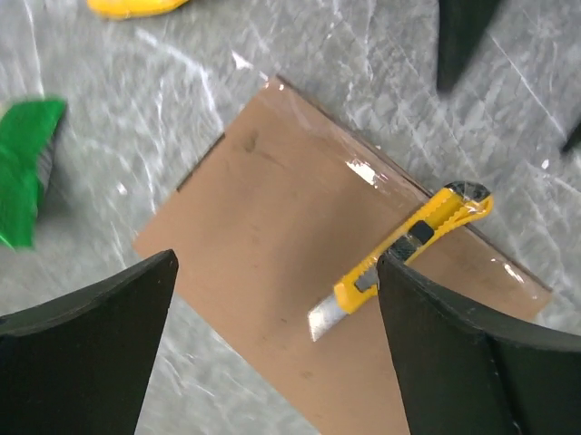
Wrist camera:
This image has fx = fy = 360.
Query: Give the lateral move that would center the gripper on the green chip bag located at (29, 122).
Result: left by 25.6 cm
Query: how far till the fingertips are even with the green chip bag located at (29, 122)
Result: about 21.3 cm
